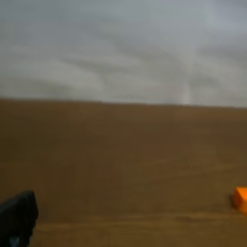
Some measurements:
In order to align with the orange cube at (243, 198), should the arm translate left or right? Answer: right
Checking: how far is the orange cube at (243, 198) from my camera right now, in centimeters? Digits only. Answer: 33.6
